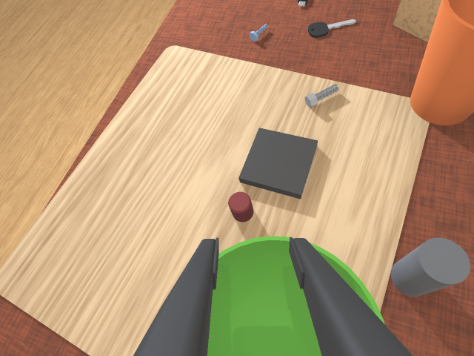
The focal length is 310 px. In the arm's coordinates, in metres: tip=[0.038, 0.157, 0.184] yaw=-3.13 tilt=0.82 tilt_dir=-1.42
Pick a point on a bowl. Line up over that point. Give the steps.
Bowl: pixel (267, 301)
Going straight down, the gripper lands at: (265, 275)
Gap right in the image ≈ 0.001 m
Gap up in the image ≈ -0.018 m
Image right, in the arm's axes = (cos(yaw), sin(yaw)) = (cos(-3.13), sin(-3.13)) = (-1.000, -0.012)
Image up, in the arm's axes = (-sin(yaw), cos(yaw)) = (0.012, -1.000)
Move = gap right * image right + gap up * image up = 0.001 * (-1.000, -0.012) + (-0.018) * (0.012, -1.000) = (-0.001, 0.018) m
New position = tip + move = (0.038, 0.157) + (-0.001, 0.018) = (0.037, 0.175) m
Distance to move = sqrt((-0.001)^2 + 0.018^2) = 0.018 m
Lined up already (within 0.02 m)? 0.018 < 0.02, so yes
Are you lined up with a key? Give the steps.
Key: pixel (324, 28)
Going straight down, the gripper lands at: (265, 275)
Gap right in the image ≈ 0.086 m
Gap up in the image ≈ 0.283 m
Image right, in the arm's axes = (cos(yaw), sin(yaw)) = (cos(-3.13), sin(-3.13)) = (-1.000, -0.012)
Image up, in the arm's axes = (-sin(yaw), cos(yaw)) = (0.012, -1.000)
Move = gap right * image right + gap up * image up = 0.086 * (-1.000, -0.012) + 0.283 * (0.012, -1.000) = (-0.083, -0.284) m
New position = tip + move = (0.038, 0.157) + (-0.083, -0.284) = (-0.045, -0.127) m
Distance to move = sqrt((-0.083)^2 + (-0.284)^2) = 0.296 m
Lined up (within 0.02 m)? 0.296 >= 0.02, so no
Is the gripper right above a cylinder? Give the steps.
Cylinder: pixel (241, 206)
Going straight down, the gripper lands at: (265, 275)
Gap right in the image ≈ -0.015 m
Gap up in the image ≈ 0.052 m
Image right, in the arm's axes = (cos(yaw), sin(yaw)) = (cos(-3.13), sin(-3.13)) = (-1.000, -0.012)
Image up, in the arm's axes = (-sin(yaw), cos(yaw)) = (0.012, -1.000)
Move = gap right * image right + gap up * image up = -0.015 * (-1.000, -0.012) + 0.052 * (0.012, -1.000) = (0.016, -0.052) m
New position = tip + move = (0.038, 0.157) + (0.016, -0.052) = (0.054, 0.105) m
Distance to move = sqrt(0.016^2 + (-0.052)^2) = 0.054 m
Lined up (within 0.02 m)? 0.054 >= 0.02, so no
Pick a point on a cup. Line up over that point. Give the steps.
Cup: pixel (447, 67)
Going straight down, the gripper lands at: (265, 275)
Gap right in the image ≈ 0.151 m
Gap up in the image ≈ 0.137 m
Image right, in the arm's axes = (cos(yaw), sin(yaw)) = (cos(-3.13), sin(-3.13)) = (-1.000, -0.012)
Image up, in the arm's axes = (-sin(yaw), cos(yaw)) = (0.012, -1.000)
Move = gap right * image right + gap up * image up = 0.151 * (-1.000, -0.012) + 0.137 * (0.012, -1.000) = (-0.149, -0.139) m
New position = tip + move = (0.038, 0.157) + (-0.149, -0.139) = (-0.111, 0.018) m
Distance to move = sqrt((-0.149)^2 + (-0.139)^2) = 0.204 m
Lined up already (within 0.02 m)? 0.204 >= 0.02, so no
